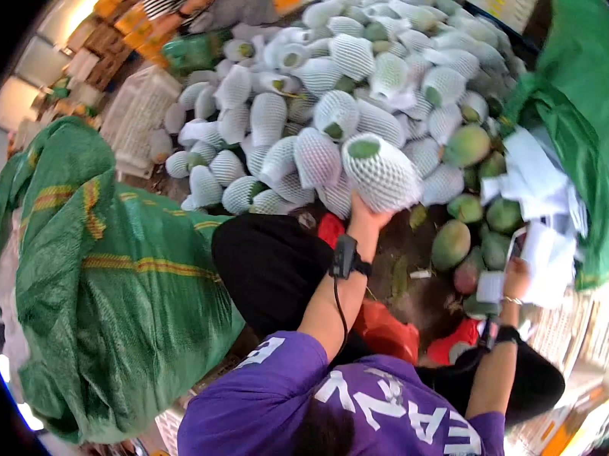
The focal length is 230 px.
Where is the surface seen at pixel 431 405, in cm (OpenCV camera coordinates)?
(15.7, 23.5, 20.3)

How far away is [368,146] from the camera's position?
0.353 metres

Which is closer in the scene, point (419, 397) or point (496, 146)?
point (419, 397)

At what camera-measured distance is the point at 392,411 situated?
0.644ft

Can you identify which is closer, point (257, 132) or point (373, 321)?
point (373, 321)

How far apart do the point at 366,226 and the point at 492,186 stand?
419 millimetres

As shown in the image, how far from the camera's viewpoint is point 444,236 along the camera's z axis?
0.582m

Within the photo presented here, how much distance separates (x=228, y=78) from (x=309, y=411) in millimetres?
946

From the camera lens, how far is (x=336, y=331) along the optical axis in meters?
0.344

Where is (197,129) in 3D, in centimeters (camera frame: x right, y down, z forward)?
(-45.2, -40.1, 83.4)

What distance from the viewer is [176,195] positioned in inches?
39.06

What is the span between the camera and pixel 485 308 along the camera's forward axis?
0.511m

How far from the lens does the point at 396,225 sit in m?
0.707

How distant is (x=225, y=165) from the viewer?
0.822 meters

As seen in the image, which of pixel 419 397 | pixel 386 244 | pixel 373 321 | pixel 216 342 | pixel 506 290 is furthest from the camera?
pixel 386 244

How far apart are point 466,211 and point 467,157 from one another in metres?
0.167

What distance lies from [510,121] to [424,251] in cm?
49.9

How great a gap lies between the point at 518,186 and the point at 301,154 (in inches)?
23.23

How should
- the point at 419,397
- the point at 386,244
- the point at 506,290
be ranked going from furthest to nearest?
the point at 386,244 → the point at 506,290 → the point at 419,397

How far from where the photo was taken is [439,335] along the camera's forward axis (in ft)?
2.040

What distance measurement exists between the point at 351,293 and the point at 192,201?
71.1cm

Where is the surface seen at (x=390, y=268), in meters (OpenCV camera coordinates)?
(0.270, 0.130, 0.697)

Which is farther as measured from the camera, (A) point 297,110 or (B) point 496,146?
(A) point 297,110
